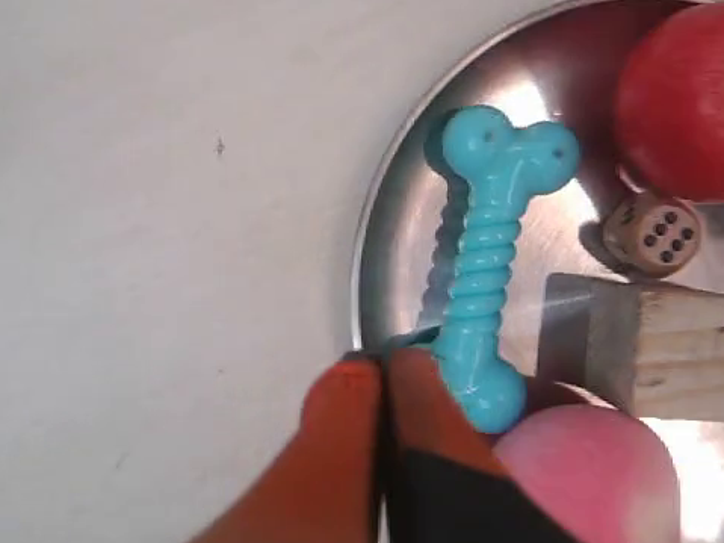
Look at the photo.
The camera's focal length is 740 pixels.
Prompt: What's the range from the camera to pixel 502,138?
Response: 0.304m

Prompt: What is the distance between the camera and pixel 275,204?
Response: 0.325m

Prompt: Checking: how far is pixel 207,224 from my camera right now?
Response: 0.323m

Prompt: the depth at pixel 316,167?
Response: 0.326m

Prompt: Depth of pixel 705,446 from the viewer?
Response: 0.348m

